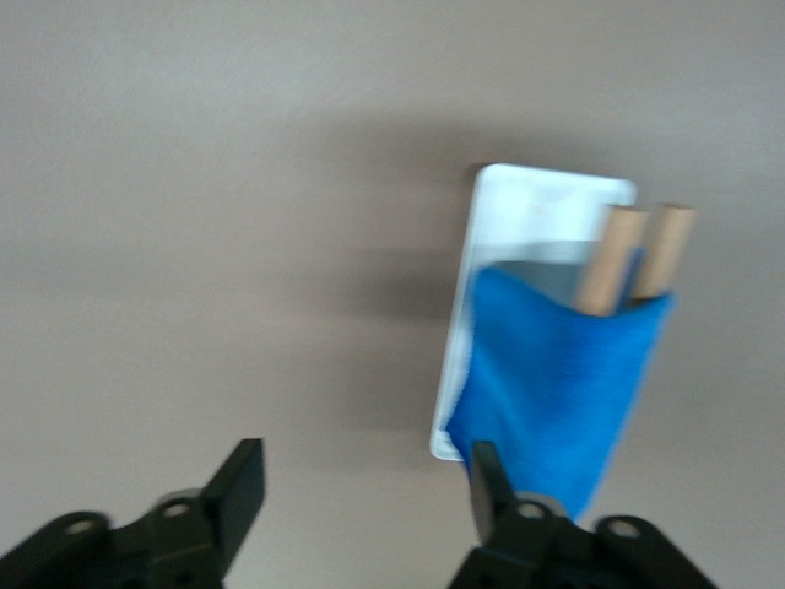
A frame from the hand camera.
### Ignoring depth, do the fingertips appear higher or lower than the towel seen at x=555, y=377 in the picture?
The fingertips are lower in the picture.

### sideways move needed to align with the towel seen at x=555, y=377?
Around 9.1 centimeters to the right.

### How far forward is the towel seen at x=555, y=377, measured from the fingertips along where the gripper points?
Approximately 8.1 centimeters.

